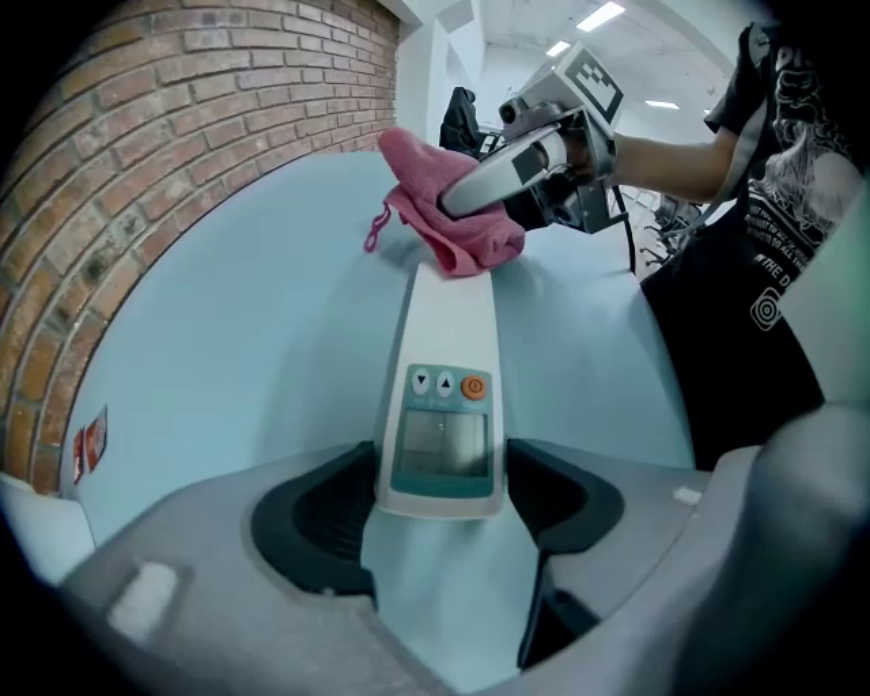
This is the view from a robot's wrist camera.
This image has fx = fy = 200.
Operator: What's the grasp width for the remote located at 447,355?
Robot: The remote located at 447,355 measures 0.058 m across.
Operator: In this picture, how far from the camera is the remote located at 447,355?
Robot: The picture puts the remote located at 447,355 at a depth of 0.107 m.
